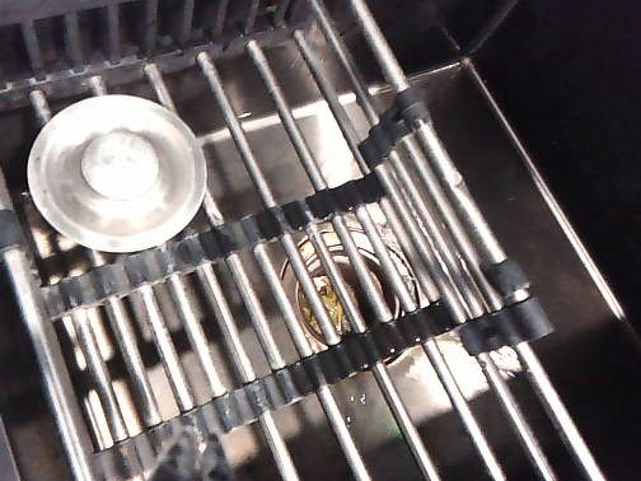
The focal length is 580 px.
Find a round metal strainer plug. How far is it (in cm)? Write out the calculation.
Pixel: (115, 167)
Edge pixels: (28, 173), (205, 173)
Apparent span = 205 - 28 = 177 px
Real span ≈ 8.6 cm
Distance = focal length · real span / apparent span = 580 · 8.6 / 177 = 28.2 cm
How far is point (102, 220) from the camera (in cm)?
27.9
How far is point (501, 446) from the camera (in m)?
0.392
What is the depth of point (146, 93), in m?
0.336
